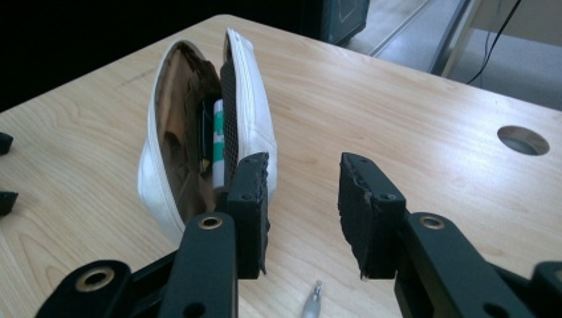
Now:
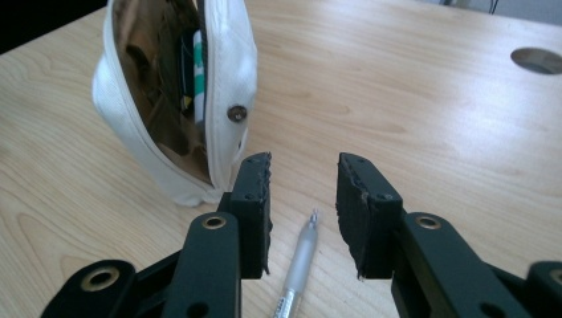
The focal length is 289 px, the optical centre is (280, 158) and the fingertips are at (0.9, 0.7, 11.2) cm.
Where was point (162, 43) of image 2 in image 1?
[188, 113]
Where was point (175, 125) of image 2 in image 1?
[197, 194]
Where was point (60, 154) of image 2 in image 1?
[85, 206]
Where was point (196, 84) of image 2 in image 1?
[215, 151]
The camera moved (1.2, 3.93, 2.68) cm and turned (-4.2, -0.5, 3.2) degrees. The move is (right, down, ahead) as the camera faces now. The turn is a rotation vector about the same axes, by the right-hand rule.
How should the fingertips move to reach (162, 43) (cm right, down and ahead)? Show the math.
In image 1: (188, 113)
Lens distortion: small
With the camera's turn undone = (188, 113) rotated by (4.2, 0.5, -3.2) degrees = (187, 96)
Shift in y = 96 - 43 = 53 px
Pixels from centre = 96 - 158 = -62 px
Depth = (focal length * move down - pixels from centre * move ahead) / shift = (289 * 3.93 - (-62) * 2.68) / 53 = (1135.77 - (-166.16)) / 53 = 1301.93 / 53 = 24.6 cm
Right of the camera: about -10.2 cm
Down from the camera: about -10.0 cm
Offset = (right, down, depth) - fingertips = (-10.2, -10.0, 24.6) - (0.9, 0.7, 11.2) = (-11.1, -10.7, 13.4) cm
Would closing now pinch that exact spot? no
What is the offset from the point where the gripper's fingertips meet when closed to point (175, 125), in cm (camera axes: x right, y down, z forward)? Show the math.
In image 1: (197, 194)
Lens distortion: small
With the camera's turn undone = (197, 194) rotated by (4.2, 0.5, -3.2) degrees = (202, 177)
Shift in y = 177 - 125 = 52 px
Pixels from centre = 177 - 158 = 19 px
Depth = (focal length * move down - pixels from centre * move ahead) / shift = (289 * 3.93 - 19 * 2.68) / 52 = (1135.77 - 50.92) / 52 = 1084.85 / 52 = 20.9 cm
Right of the camera = (x - centre x) * depth / focal length = (175 - 280) * 20.9 / 289 = -7.6 cm
Down from the camera = (y - centre y) * depth / focal length = (125 - 158) * 20.9 / 289 = -2.4 cm
Offset = (right, down, depth) - fingertips = (-7.6, -2.4, 20.9) - (0.9, 0.7, 11.2) = (-8.5, -3.1, 9.7) cm
Would closing now pinch that exact spot? no
